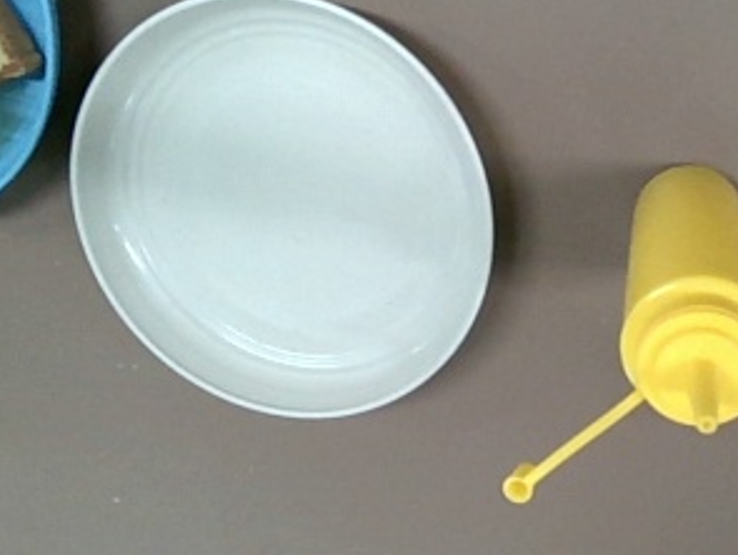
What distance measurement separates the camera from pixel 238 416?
1.702 ft

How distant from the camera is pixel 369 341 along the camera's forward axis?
0.464 m

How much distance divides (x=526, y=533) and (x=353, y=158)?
209 millimetres

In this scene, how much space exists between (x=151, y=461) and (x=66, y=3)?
24.0 centimetres

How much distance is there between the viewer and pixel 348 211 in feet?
1.473

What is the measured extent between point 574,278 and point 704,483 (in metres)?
0.121

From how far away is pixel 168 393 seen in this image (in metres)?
0.528

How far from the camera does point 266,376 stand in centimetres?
48.4

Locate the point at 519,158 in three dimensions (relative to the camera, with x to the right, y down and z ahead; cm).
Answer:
(6.6, -5.2, 41.9)

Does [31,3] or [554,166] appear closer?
[554,166]

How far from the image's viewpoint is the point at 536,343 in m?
0.448

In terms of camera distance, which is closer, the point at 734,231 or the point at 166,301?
the point at 734,231

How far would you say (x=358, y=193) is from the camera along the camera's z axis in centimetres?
44.4

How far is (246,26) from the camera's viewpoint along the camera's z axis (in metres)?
0.424

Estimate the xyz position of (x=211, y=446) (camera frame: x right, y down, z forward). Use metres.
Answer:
(-0.081, 0.089, 0.532)

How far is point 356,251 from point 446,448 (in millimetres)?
112

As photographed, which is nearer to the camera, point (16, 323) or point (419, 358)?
point (419, 358)

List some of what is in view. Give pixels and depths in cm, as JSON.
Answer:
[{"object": "bottle", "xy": [696, 293], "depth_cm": 27.6}, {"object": "beige-white plate", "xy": [283, 201], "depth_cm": 45.7}]
